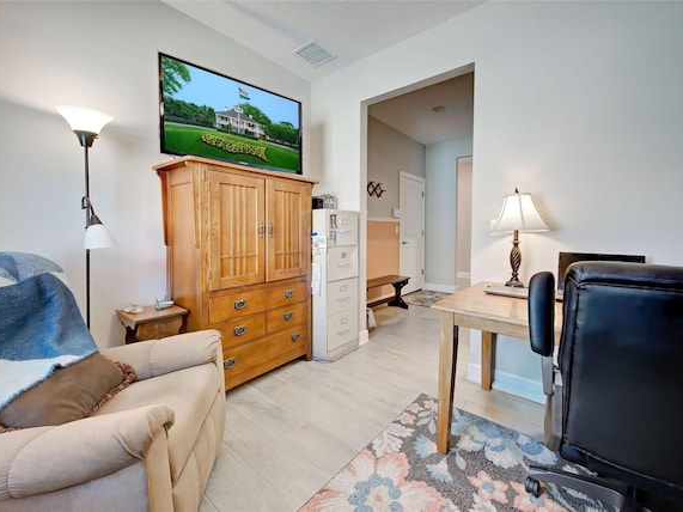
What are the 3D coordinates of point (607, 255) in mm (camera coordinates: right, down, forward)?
(1546, -4, 1656)

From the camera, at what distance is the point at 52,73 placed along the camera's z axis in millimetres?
1722

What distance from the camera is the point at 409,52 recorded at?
244 cm

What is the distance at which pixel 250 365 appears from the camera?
2137mm

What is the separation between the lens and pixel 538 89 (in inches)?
73.2

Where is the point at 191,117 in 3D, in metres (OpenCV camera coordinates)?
(-1.10, -1.02, 2.20)

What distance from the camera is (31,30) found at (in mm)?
1659

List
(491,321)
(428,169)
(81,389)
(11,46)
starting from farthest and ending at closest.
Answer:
(428,169), (11,46), (491,321), (81,389)

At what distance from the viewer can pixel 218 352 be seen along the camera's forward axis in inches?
57.7

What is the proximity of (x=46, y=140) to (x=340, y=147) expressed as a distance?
2117mm

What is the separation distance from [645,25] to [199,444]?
299cm

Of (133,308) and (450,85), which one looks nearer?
(133,308)

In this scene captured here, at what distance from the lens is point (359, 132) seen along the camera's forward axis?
2.80 meters

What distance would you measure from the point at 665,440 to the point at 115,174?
9.25ft

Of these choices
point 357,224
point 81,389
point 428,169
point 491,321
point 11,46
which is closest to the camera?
point 81,389

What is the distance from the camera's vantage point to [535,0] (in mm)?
1848

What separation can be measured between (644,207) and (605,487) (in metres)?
1.42

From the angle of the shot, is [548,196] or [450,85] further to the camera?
[450,85]

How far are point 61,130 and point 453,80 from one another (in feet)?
11.0

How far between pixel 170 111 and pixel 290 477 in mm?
2396

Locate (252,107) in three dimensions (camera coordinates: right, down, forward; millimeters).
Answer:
(-735, -1246, 2467)

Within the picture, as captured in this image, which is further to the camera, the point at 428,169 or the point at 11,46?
the point at 428,169

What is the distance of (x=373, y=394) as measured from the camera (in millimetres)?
2010
